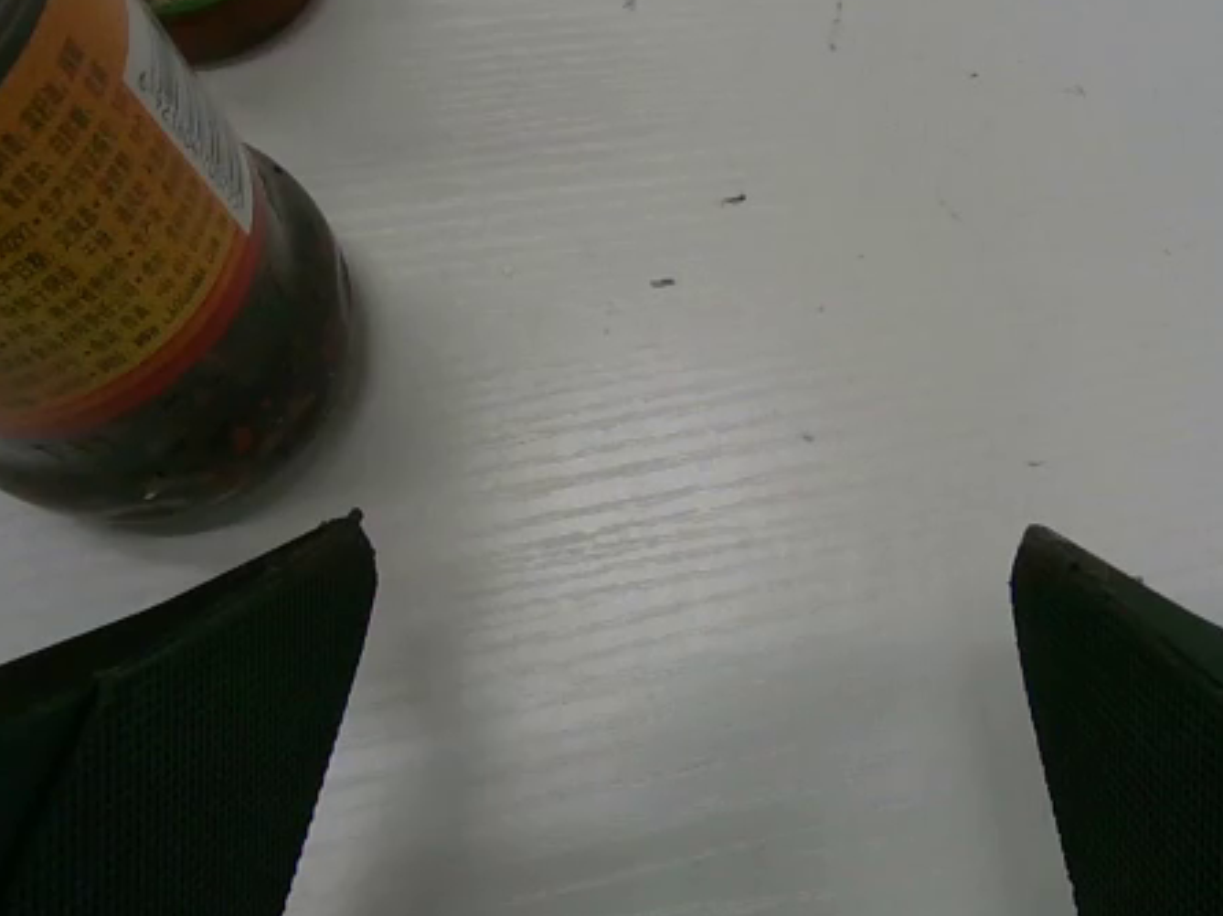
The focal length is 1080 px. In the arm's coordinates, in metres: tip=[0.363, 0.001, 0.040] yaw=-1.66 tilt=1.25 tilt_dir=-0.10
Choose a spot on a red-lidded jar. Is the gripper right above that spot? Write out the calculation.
Red-lidded jar: at (102, 292)
Where the gripper would land: (689, 597)
Error right in the picture: about -0.068 m
Error up in the picture: about 0.021 m
Picture right, in the arm's axes = (cos(yaw), sin(yaw)) = (cos(-1.66), sin(-1.66)) = (-0.089, -0.996)
Picture up, in the arm's axes = (-sin(yaw), cos(yaw)) = (0.996, -0.089)
Move = error right * picture right + error up * picture up = -0.068 * (-0.089, -0.996) + 0.021 * (0.996, -0.089) = (0.027, 0.066) m
Goal = tip + move = (0.363, 0.001) + (0.027, 0.066) = (0.390, 0.067) m
Length of the move = sqrt(0.027^2 + 0.066^2) = 0.071 m
Lined up (within 0.02 m)? 0.071 >= 0.02, so no
